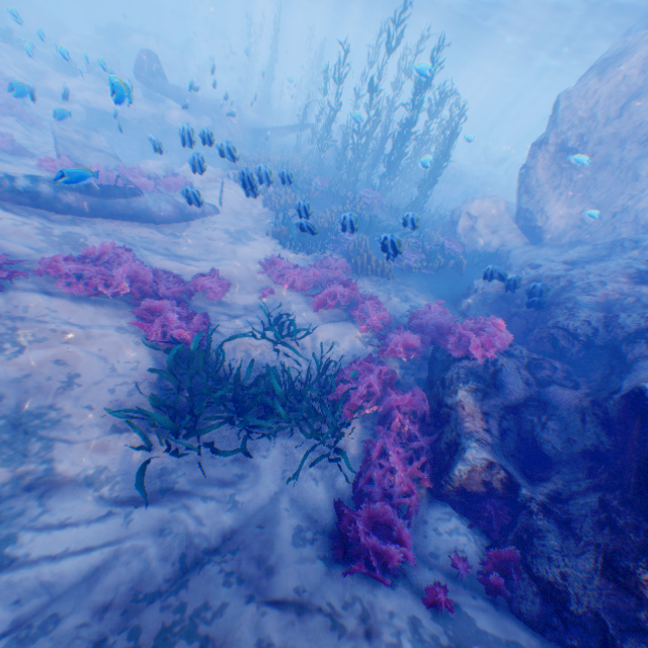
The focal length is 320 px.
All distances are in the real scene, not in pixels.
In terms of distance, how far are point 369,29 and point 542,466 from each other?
64639 millimetres

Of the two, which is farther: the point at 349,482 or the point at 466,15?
the point at 466,15

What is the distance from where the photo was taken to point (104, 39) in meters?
29.2

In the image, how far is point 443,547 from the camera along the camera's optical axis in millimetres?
4973

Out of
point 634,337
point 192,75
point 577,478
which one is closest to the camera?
point 577,478

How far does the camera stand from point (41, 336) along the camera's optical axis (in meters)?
5.79

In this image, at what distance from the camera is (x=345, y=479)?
5.64m

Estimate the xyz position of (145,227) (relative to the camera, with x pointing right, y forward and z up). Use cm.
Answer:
(-572, 1038, 310)

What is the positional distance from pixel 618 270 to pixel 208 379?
35.8 feet

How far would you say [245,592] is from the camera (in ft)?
12.5

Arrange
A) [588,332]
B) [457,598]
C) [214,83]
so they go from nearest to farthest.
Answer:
[457,598]
[588,332]
[214,83]

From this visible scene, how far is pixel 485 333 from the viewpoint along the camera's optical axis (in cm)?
699

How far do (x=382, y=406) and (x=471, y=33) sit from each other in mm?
41848

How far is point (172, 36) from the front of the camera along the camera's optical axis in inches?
1858

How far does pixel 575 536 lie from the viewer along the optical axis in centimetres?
418

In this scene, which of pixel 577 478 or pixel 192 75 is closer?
pixel 577 478

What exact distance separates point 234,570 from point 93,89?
87.3 ft

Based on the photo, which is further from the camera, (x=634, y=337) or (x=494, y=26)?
(x=494, y=26)

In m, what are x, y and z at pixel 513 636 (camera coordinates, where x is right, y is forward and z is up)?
(2.15, 3.68, -3.55)

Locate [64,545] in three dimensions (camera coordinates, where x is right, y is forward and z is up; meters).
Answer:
(-3.14, 3.91, -2.67)

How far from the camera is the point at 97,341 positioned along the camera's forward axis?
628 centimetres

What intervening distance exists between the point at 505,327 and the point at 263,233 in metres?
9.30

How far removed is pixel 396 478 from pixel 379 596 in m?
1.91
